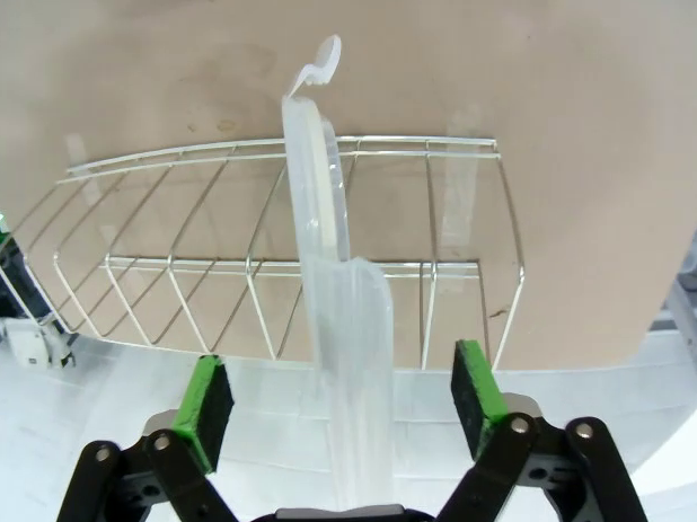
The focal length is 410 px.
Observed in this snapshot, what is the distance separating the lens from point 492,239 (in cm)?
23.6

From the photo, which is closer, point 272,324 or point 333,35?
point 333,35

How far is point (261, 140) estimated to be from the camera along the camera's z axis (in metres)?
0.225

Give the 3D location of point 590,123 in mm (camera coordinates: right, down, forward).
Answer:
(128, -74, 182)

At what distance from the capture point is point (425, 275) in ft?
0.858

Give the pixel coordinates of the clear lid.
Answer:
(327,262)

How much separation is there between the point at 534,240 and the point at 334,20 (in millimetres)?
168

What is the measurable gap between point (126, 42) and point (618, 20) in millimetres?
272

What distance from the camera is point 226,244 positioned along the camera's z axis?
276mm

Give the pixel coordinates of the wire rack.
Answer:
[147, 283]

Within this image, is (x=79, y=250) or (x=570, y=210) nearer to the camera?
(x=570, y=210)

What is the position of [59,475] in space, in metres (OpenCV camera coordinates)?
(-1.287, 0.939, 1.306)

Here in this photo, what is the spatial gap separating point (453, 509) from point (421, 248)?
7.54 inches

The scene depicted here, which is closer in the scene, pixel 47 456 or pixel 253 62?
pixel 253 62

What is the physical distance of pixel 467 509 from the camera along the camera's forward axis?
6.8cm

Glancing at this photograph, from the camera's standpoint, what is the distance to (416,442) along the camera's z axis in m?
1.306

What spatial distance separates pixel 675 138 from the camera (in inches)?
6.77

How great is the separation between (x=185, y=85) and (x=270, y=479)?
1373 mm

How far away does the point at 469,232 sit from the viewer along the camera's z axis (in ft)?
0.772
